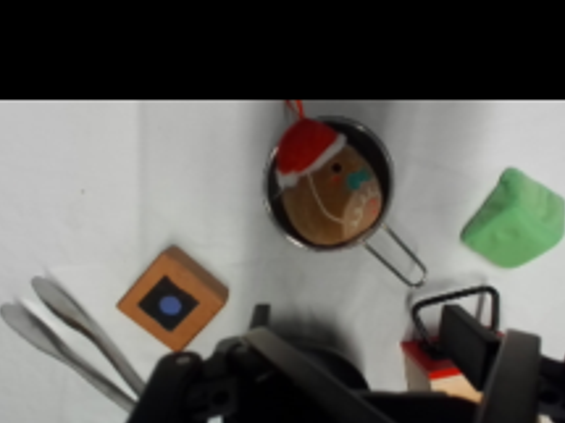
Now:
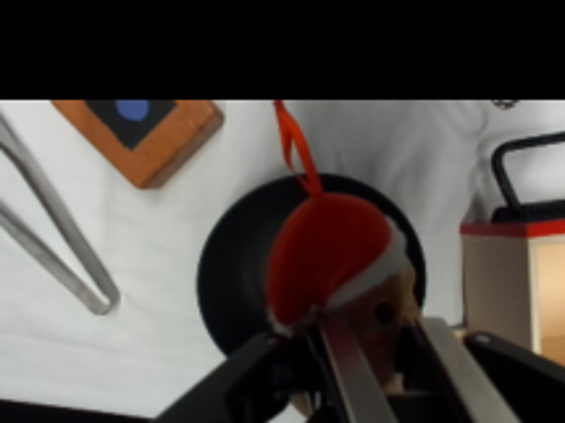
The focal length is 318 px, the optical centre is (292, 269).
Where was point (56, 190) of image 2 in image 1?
[116, 346]
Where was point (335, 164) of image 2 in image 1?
[307, 313]
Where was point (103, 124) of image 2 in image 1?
[152, 318]
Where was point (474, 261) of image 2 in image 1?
[410, 372]
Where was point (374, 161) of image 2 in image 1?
[335, 309]
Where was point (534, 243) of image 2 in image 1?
[434, 383]
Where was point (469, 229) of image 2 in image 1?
[405, 349]
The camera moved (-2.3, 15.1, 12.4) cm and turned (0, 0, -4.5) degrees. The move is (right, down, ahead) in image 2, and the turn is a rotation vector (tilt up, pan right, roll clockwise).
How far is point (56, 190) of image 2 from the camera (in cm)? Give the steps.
Match in image 1: (116, 346)
Lens distortion: small
Corrected for the turn = (116, 346) rotated by (0, 0, 4.5) degrees = (111, 332)
Shift in y = 332 - 190 = 142 px
Pixels from centre = 332 - 269 = 63 px
Depth = (focal length * move down - pixels from centre * move ahead) / shift = (318 * 15.1 - 63 * 12.4) / 142 = (4801.8 - 781.2) / 142 = 4020.6 / 142 = 28.3 cm
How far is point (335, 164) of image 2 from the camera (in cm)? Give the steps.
Match in image 1: (307, 313)
Lens distortion: small
Corrected for the turn = (307, 313) rotated by (0, 0, 4.5) degrees = (304, 314)
Shift in y = 314 - 164 = 150 px
Pixels from centre = 314 - 269 = 45 px
Depth = (focal length * move down - pixels from centre * move ahead) / shift = (318 * 15.1 - 45 * 12.4) / 150 = (4801.8 - 558) / 150 = 4243.8 / 150 = 28.3 cm
